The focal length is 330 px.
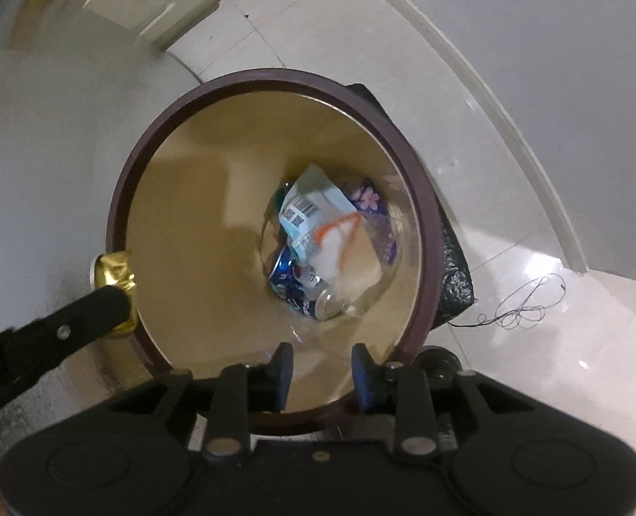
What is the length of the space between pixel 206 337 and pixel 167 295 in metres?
0.055

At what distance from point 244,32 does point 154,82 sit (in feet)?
1.067

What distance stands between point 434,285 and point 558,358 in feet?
2.233

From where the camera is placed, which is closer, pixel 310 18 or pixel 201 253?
pixel 201 253

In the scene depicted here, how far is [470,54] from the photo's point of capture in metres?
0.499

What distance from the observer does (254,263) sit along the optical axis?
0.437 meters

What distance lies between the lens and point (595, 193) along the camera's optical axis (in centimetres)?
37.3

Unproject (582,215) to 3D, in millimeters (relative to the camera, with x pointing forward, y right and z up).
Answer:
(446, 466, 80)

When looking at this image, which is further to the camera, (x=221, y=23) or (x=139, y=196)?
(x=221, y=23)

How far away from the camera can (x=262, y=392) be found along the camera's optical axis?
91 mm

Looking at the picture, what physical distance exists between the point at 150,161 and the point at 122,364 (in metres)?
0.185

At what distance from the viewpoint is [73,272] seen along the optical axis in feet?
0.836

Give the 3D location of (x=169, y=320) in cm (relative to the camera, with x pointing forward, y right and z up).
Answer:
(27.1, -13.2, -5.5)

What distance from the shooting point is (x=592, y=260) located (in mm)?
477

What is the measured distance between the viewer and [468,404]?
6.8 centimetres

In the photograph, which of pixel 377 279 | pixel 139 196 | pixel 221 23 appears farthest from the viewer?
pixel 221 23

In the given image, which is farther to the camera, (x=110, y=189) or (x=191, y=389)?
(x=110, y=189)

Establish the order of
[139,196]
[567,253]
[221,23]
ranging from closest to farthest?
1. [139,196]
2. [567,253]
3. [221,23]

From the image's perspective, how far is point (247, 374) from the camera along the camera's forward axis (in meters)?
0.091

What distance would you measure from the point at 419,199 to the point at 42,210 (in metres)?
0.340

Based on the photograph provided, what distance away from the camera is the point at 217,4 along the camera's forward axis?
0.742 metres

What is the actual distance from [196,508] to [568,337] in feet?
2.671

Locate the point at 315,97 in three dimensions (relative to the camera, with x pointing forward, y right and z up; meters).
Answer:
(0.188, -0.002, 0.099)
